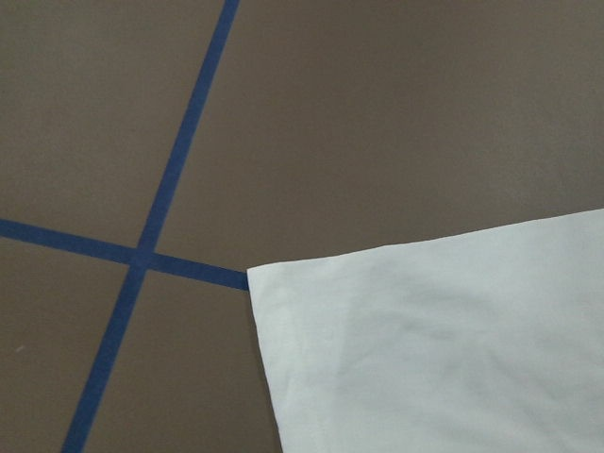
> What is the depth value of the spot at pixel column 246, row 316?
Approximately 9.5 inches
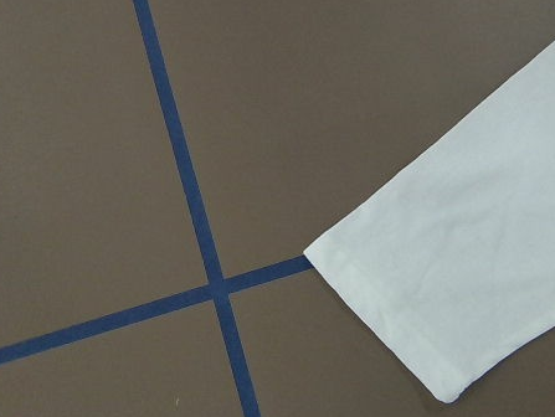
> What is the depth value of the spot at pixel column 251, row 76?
Approximately 15.6 inches
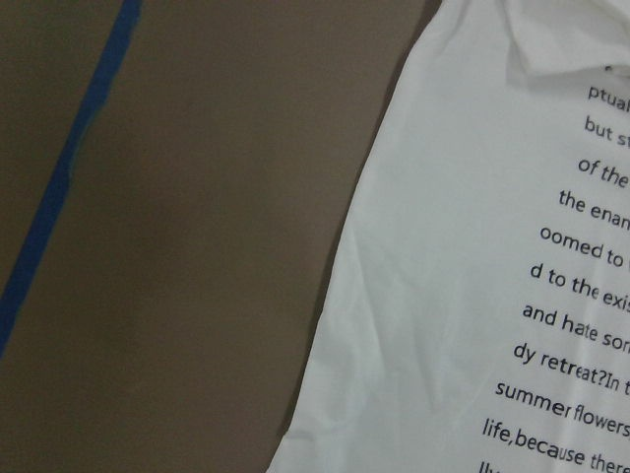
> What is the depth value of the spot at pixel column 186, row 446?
Approximately 8.6 inches
